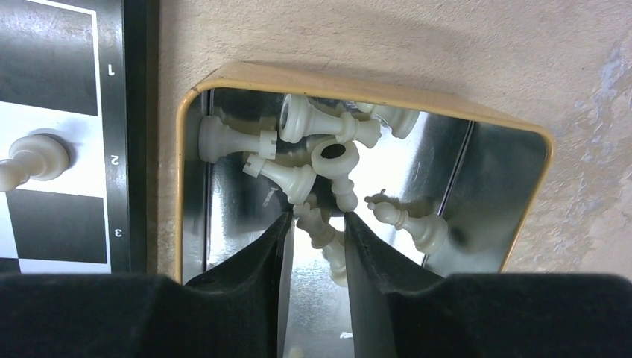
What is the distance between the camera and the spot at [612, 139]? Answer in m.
0.165 meters.

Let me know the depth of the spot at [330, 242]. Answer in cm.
15.0 centimeters.

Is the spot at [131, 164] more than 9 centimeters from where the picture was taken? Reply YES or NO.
YES.

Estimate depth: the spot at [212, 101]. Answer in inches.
4.9 inches.

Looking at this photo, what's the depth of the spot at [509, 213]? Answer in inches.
4.7 inches.

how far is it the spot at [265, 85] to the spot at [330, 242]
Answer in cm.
8.8 centimeters.

